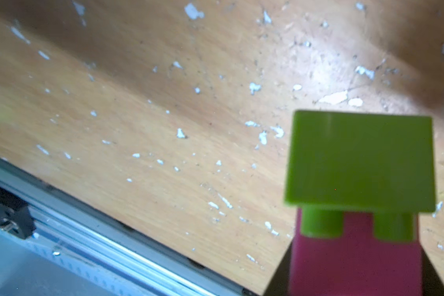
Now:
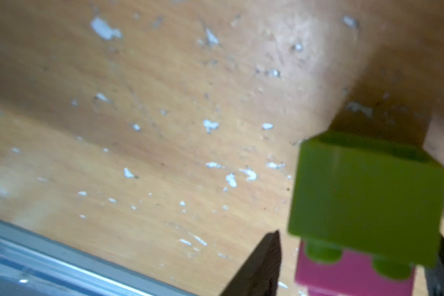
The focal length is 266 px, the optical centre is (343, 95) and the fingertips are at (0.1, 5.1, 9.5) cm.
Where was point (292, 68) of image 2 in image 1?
[319, 40]
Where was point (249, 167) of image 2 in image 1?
[278, 125]
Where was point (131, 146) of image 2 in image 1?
[188, 108]
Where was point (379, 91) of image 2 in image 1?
[379, 57]
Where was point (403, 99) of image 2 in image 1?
[395, 63]
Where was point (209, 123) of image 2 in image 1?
[254, 85]
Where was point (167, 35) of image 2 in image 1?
[236, 15]
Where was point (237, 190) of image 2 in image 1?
[266, 148]
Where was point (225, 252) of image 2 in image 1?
[246, 216]
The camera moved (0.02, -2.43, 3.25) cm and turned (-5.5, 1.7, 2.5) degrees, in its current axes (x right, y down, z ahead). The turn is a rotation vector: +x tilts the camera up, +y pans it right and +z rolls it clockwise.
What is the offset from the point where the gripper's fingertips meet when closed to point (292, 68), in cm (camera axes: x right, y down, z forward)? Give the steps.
Same point in image 1: (319, 40)
Lens distortion: small
Without the rotation = (319, 40) rotated by (5.5, -1.7, -2.5) degrees = (307, 14)
Disparity in y = 14 - 68 = -54 px
Pixels from centre = 14 - 95 = -81 px
Depth = (focal length × move down - pixels from centre × move ahead) / disparity = (266 × (-2.43) - (-81) × 3.25) / (-54) = (-646.38 - (-263.25)) / (-54) = -383.13 / (-54) = 7.1 cm
Right of the camera = (x - centre x) × depth / focal length = (292 - 343) × 7.1 / 266 = -1.4 cm
Down from the camera = (y - centre y) × depth / focal length = (68 - 95) × 7.1 / 266 = -0.7 cm
From the fingertips = (right, down, depth) - fingertips = (-1.4, -0.7, 7.1) - (0.1, 5.1, 9.5) = (-1.5, -5.8, -2.4) cm
If I closed now, would that point be between the fingertips? no
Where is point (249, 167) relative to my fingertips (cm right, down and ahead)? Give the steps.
Same point in image 1: (278, 125)
Lens distortion: small
Without the rotation = (278, 125) rotated by (5.5, -1.7, -2.5) degrees = (271, 102)
Disparity in y = 102 - 167 = -65 px
Pixels from centre = 102 - 95 = 7 px
Depth = (focal length × move down - pixels from centre × move ahead) / disparity = (266 × (-2.43) - 7 × 3.25) / (-65) = (-646.38 - 22.75) / (-65) = -669.13 / (-65) = 10.3 cm
Right of the camera ≈ -3.7 cm
Down from the camera ≈ 2.6 cm
From the fingertips = (right, down, depth) - fingertips = (-3.7, 2.6, 10.3) - (0.1, 5.1, 9.5) = (-3.8, -2.5, 0.8) cm
If I closed now, would that point be between the fingertips? no
